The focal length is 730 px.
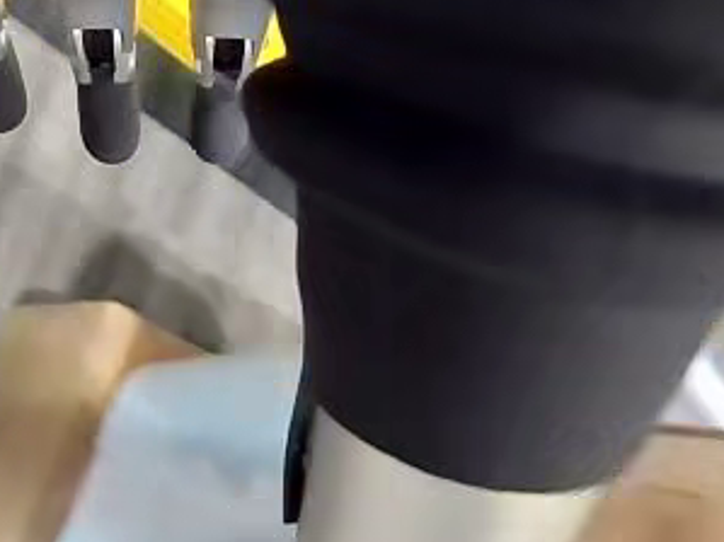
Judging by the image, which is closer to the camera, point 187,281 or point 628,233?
point 628,233

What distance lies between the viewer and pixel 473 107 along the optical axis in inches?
2.57

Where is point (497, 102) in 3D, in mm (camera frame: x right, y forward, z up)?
(11, 64, 14)

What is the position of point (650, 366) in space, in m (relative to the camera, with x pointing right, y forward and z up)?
(0.029, 0.080, -0.010)

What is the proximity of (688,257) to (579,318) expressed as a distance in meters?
0.011

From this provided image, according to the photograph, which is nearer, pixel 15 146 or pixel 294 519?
pixel 294 519

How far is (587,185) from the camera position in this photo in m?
0.066

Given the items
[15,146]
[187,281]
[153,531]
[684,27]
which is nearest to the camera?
[684,27]

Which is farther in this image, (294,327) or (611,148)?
(294,327)

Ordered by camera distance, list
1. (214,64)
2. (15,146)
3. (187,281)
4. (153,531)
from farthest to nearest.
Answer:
(187,281), (15,146), (153,531), (214,64)

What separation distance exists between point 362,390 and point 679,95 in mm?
46

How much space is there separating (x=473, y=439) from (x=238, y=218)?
74.8 cm

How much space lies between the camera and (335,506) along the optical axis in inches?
3.92

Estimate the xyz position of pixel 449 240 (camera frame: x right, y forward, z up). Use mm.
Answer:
(8, 69, 3)

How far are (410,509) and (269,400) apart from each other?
349mm

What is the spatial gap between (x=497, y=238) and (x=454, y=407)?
0.023m

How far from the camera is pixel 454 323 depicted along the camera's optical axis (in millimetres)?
76

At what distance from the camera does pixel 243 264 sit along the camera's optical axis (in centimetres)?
81.8

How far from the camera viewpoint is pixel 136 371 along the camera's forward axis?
53.0cm

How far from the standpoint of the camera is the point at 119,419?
518 mm

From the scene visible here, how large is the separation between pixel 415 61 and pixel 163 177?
2.326ft

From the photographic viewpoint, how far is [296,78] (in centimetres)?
7.7

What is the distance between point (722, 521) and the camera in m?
0.259
